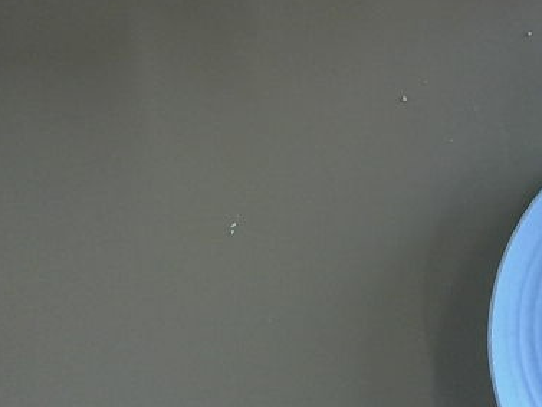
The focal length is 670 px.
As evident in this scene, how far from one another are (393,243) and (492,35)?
121mm

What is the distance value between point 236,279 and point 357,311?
0.065 m

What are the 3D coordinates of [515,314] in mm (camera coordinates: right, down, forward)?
(122, 55, 324)

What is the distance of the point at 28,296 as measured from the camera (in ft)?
1.183

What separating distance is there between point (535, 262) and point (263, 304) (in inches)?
5.52

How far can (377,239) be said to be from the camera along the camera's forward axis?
1.134 feet

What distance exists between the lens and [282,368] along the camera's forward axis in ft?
1.145

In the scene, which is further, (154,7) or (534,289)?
(154,7)

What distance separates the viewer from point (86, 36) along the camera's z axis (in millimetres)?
360

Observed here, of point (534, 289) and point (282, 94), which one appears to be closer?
point (534, 289)

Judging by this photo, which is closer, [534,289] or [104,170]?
[534,289]

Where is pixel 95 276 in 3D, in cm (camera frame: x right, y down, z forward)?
(-9.0, 3.8, 35.8)

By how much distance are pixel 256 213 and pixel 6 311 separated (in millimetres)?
139

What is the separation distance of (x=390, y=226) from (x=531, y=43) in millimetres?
121

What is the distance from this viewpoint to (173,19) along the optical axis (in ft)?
1.168

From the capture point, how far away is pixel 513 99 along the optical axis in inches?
13.42

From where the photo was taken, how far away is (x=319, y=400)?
0.347 meters

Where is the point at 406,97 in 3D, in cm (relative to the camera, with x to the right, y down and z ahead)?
(7.1, -5.6, 34.5)

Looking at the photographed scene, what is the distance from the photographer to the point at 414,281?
0.344m

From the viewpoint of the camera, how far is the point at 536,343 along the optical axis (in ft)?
1.074

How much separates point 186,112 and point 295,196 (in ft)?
0.235
